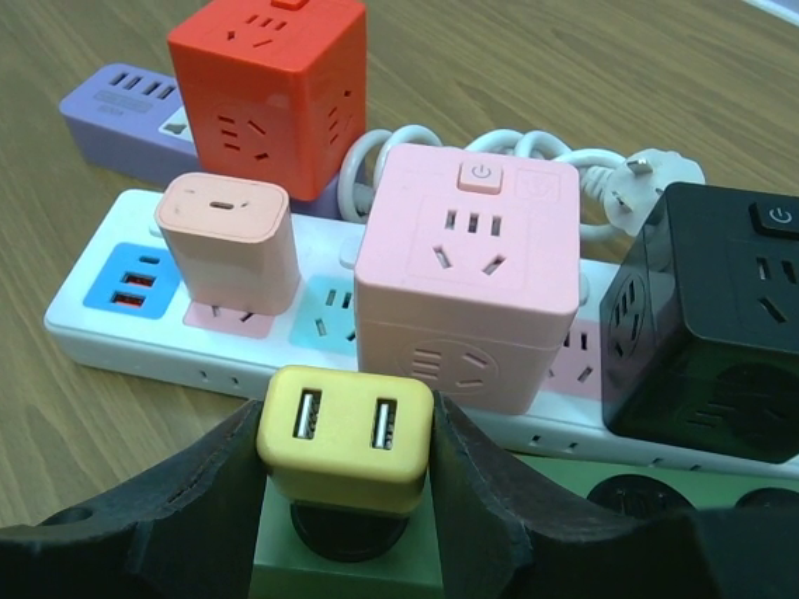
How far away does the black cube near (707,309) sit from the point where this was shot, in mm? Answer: From the viewpoint of this photo, the black cube near (707,309) is 142 mm away.
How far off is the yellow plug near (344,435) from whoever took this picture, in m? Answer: The depth of the yellow plug near (344,435) is 0.128 m.
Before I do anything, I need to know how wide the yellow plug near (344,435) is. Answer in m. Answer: The yellow plug near (344,435) is approximately 0.040 m in width.
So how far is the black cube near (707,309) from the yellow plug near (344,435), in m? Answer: As the crow flies, the black cube near (707,309) to the yellow plug near (344,435) is 0.099 m.
